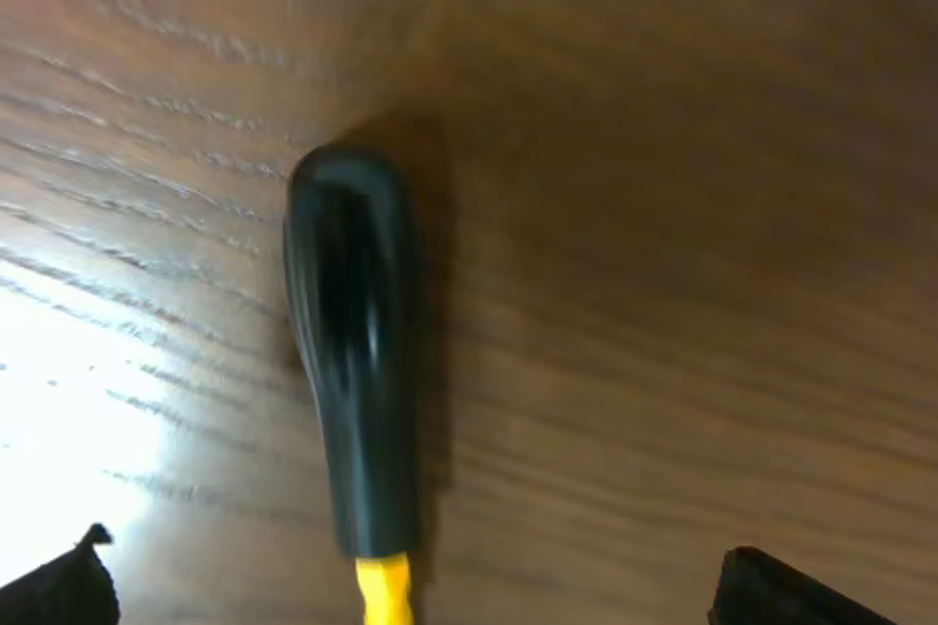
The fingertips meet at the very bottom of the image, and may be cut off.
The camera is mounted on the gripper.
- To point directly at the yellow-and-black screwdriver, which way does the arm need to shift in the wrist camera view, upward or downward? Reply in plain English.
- Up, toward the yellow-and-black screwdriver.
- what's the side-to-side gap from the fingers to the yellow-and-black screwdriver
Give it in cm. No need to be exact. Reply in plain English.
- Roughly 1 centimetre left for the yellow-and-black screwdriver.
